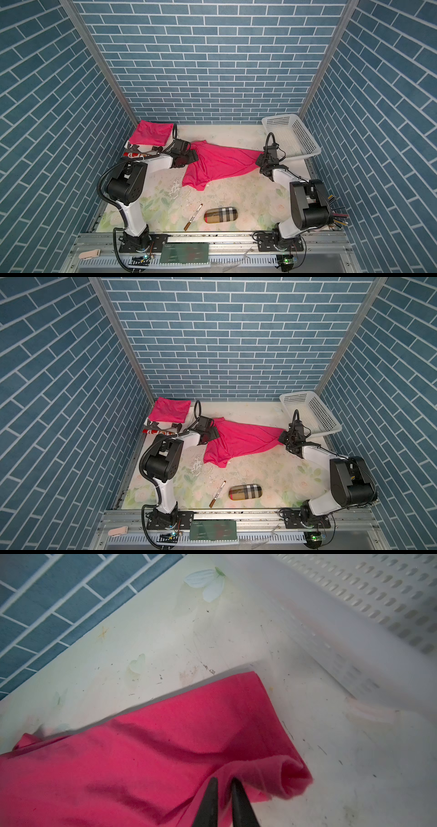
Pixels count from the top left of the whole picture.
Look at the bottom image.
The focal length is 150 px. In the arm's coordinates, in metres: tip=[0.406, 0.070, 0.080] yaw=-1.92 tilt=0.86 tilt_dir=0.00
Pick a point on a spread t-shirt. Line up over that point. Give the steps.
Spread t-shirt: pixel (141, 754)
Where the gripper would land: (222, 783)
Offset right in the image: about -0.119 m
Offset up in the image: about 0.014 m
Image right, in the arm's axes = (cos(yaw), sin(yaw)) = (cos(-1.92), sin(-1.92)) = (-0.342, -0.940)
Image up, in the arm's axes = (-sin(yaw), cos(yaw)) = (0.940, -0.342)
Move = offset right * image right + offset up * image up = -0.119 * (-0.342, -0.940) + 0.014 * (0.940, -0.342) = (0.054, 0.107) m
New position = tip + move = (0.406, 0.070) + (0.054, 0.107) = (0.460, 0.177) m
Length of the move = sqrt(0.054^2 + 0.107^2) = 0.120 m
Already lined up (within 0.02 m)? 0.120 >= 0.02, so no
